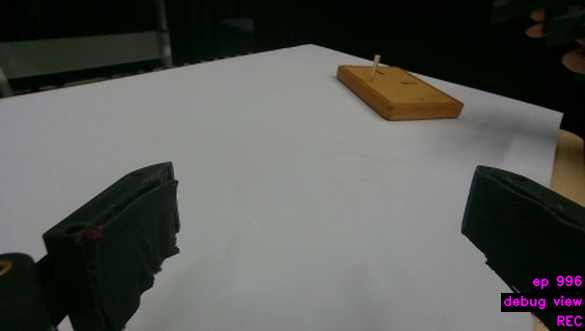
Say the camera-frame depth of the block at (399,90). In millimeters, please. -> roughly 428mm
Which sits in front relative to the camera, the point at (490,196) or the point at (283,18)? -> the point at (490,196)
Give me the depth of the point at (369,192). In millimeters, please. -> roughly 256mm
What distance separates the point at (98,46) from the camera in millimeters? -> roughly 1545mm
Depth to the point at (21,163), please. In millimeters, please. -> roughly 243mm
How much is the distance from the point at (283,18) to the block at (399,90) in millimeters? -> roughly 952mm
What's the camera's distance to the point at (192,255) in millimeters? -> roughly 185mm
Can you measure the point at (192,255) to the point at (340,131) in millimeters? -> roughly 221mm
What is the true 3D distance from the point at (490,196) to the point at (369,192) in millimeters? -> roughly 185mm
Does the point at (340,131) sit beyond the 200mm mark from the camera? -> yep
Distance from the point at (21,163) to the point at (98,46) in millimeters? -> roughly 1644mm
